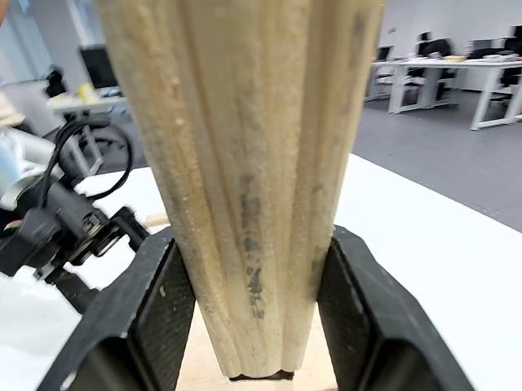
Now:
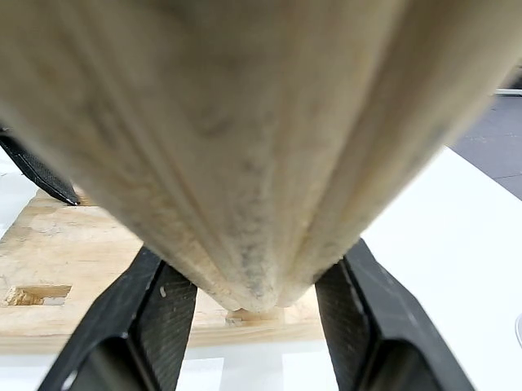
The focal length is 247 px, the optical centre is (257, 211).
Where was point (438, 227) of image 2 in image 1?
[468, 284]
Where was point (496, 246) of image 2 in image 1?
out of view
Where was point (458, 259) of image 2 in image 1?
[497, 315]
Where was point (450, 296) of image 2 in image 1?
[500, 356]
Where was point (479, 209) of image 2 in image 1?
[501, 259]
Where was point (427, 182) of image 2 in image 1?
[444, 239]
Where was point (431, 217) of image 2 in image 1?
[459, 275]
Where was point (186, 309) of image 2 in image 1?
on the gripper
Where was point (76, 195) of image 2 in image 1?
hidden
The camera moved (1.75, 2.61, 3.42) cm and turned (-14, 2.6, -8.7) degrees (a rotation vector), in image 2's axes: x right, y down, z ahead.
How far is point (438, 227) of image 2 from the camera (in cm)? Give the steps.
Same point in image 1: (468, 284)
Lens distortion: small
Without the rotation = (468, 284) rotated by (14, -2.6, 8.7) degrees = (431, 248)
Shift in y = 248 - 227 = 21 px
Pixels from centre = 248 - 211 = 37 px
Depth = (focal length * move down - pixels from centre * move ahead) / shift = (247 * 2.61 - 37 * 3.42) / 21 = (644.67 - 126.54) / 21 = 518.13 / 21 = 24.7 cm
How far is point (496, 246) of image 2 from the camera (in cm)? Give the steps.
Same point in image 1: out of view, so can't triangulate
Depth by eye ~ 24.0 cm
